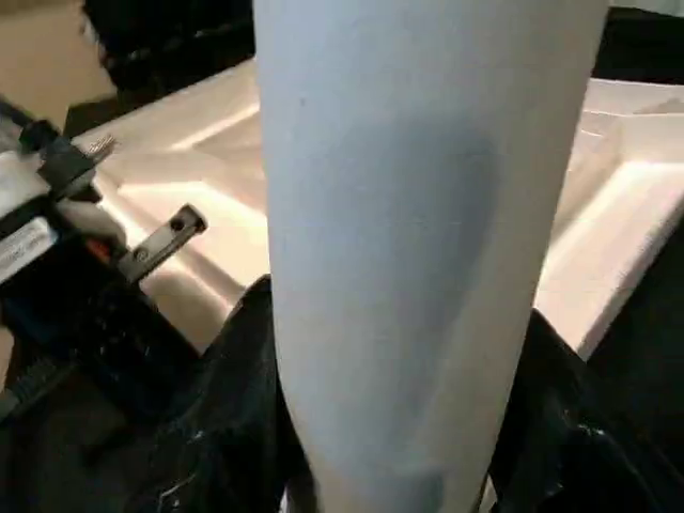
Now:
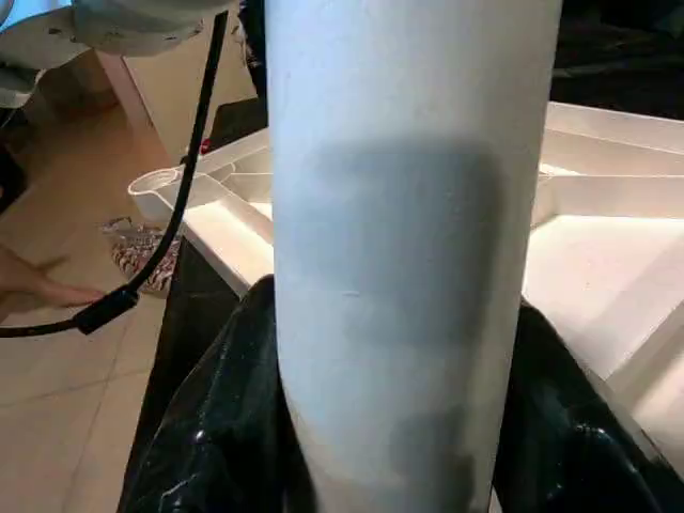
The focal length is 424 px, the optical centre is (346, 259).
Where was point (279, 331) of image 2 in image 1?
on the gripper
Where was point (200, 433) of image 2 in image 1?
on the gripper
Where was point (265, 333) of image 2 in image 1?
on the gripper
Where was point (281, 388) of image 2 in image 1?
on the gripper
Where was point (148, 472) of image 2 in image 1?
on the gripper
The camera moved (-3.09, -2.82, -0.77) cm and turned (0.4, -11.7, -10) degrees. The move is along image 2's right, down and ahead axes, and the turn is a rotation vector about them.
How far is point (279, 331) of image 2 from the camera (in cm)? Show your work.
In image 1: it moves with the camera, so can't triangulate
Depth ≈ 7.4 cm
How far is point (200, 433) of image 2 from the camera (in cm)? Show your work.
In image 1: it moves with the camera, so can't triangulate
Depth ≈ 5.9 cm
